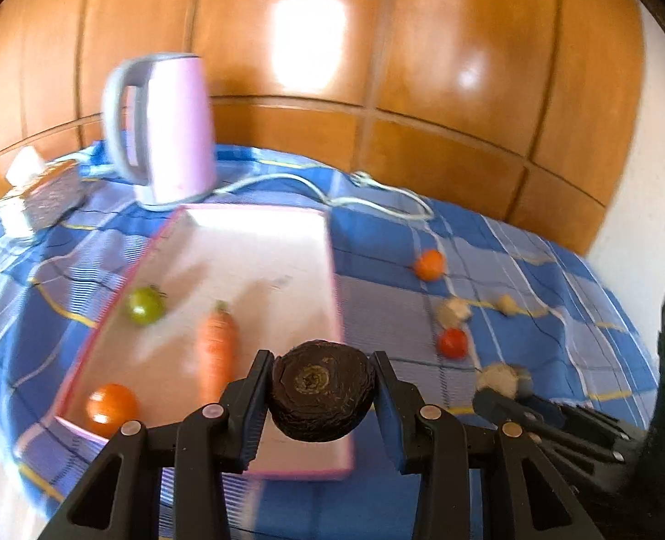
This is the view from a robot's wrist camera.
For this image, determine the depth of the spot at column 510, row 148. [cm] Round it. -> Maybe 48 centimeters.
Depth of the spot at column 507, row 126 from the viewer? [cm] Round it. -> Roughly 46 centimeters.
Give me the range from the camera to the spot at column 95, row 190. [cm] Round it. -> Roughly 40 centimeters.
farther from camera: the spot at column 295, row 150 than the spot at column 452, row 319? True or false? -> True.
Is the spot at column 200, row 323 more than 27 centimeters from where the picture was taken? True or false? -> False.
If I'm looking through this camera, how far away is the spot at column 175, row 63? [cm] Round it. -> I'd say 25 centimeters.
The spot at column 507, row 126 and the spot at column 510, row 148: distance? [cm] Round it. -> It comes to 5 centimeters.
